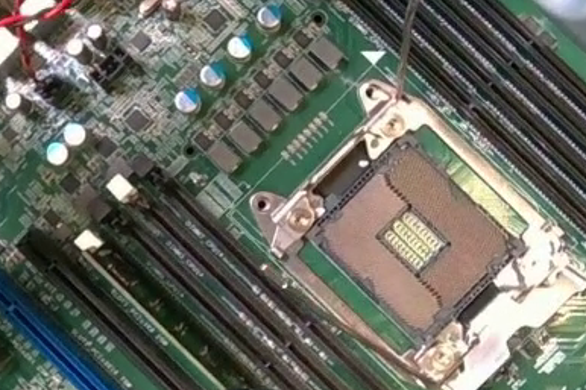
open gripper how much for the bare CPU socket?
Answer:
Around 58 mm.
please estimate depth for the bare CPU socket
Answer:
Around 214 mm.
